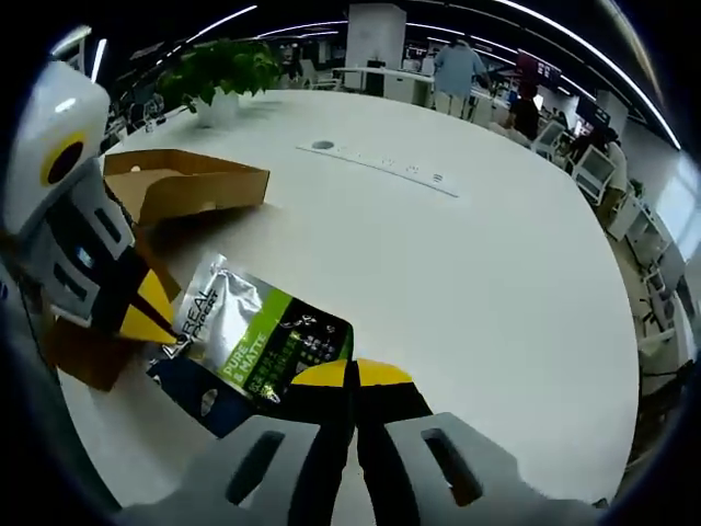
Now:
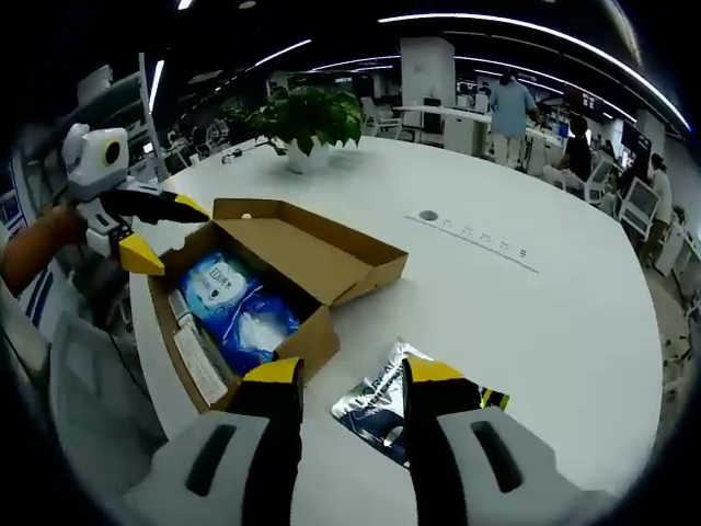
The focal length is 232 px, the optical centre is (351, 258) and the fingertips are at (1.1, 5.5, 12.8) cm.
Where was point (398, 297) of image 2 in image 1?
[257, 223]
